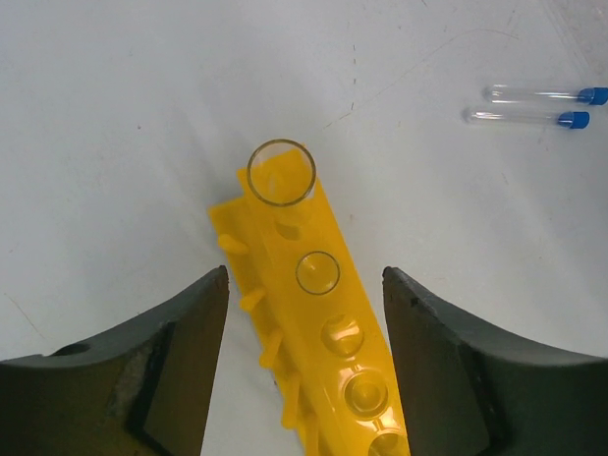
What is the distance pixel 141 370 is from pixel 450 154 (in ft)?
0.877

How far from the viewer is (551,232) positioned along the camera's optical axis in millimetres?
281

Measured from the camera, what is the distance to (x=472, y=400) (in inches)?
2.70

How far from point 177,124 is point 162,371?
0.242m

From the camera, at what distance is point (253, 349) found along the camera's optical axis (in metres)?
0.279

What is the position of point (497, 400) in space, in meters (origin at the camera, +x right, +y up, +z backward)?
(0.031, -0.027, -0.060)

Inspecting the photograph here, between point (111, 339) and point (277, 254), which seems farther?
point (277, 254)

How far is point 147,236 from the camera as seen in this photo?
0.285 m

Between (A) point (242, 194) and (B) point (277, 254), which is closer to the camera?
(B) point (277, 254)

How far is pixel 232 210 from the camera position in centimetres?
27.8

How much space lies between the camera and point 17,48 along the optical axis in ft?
0.970

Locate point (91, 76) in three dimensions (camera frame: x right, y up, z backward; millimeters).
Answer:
(-162, 116, -294)

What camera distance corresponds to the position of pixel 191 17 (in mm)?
296

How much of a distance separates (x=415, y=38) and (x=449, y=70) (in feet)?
0.115

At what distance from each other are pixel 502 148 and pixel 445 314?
9.30 inches

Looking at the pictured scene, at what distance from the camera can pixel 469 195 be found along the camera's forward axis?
284 mm

